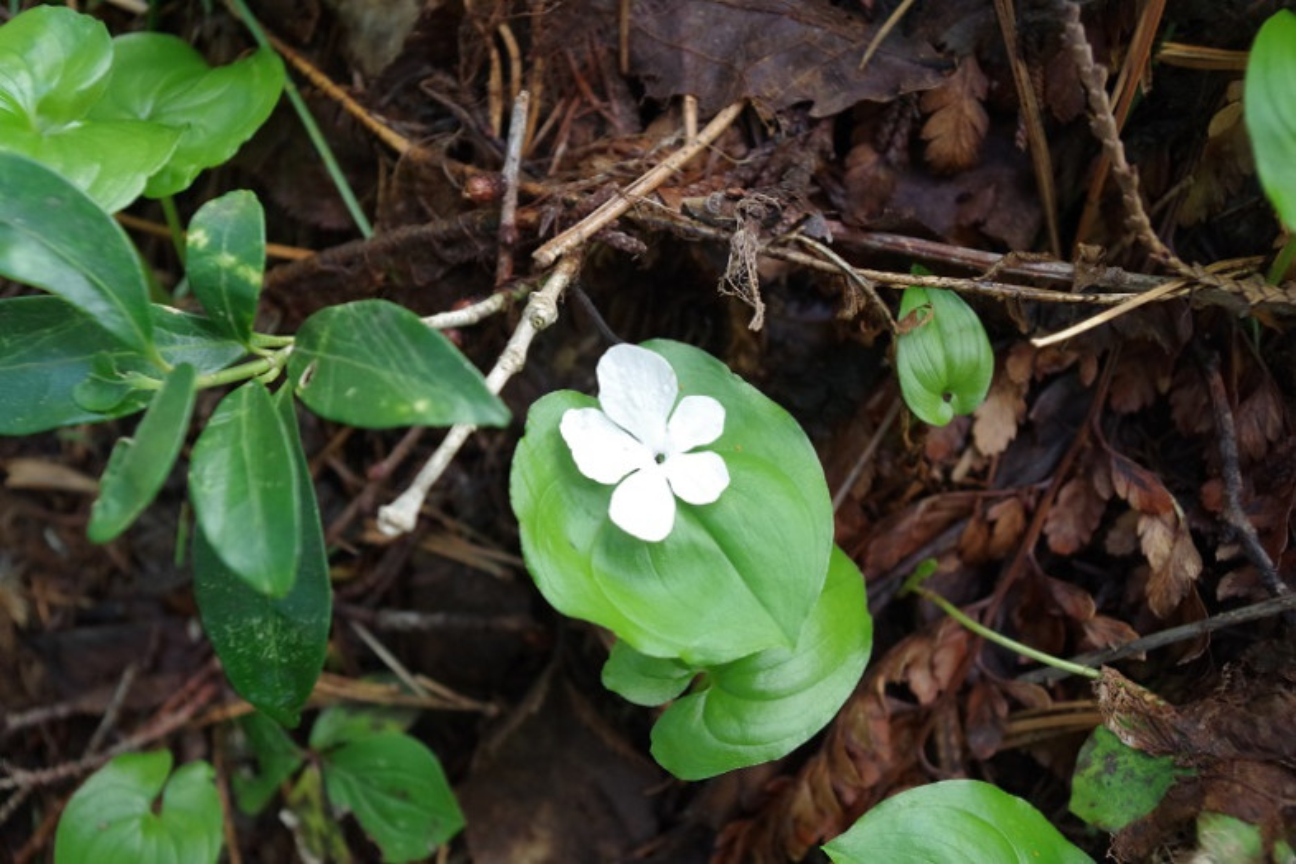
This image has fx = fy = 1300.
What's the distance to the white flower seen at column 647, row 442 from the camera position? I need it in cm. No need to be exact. 20 cm.
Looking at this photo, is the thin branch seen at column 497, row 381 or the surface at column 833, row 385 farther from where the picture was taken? The surface at column 833, row 385.
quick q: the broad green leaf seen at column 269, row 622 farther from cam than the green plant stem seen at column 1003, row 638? No.
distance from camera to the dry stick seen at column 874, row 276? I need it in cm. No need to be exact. 21 cm.
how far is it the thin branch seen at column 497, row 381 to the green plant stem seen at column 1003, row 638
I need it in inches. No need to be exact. 4 in.
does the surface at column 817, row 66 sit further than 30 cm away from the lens No.
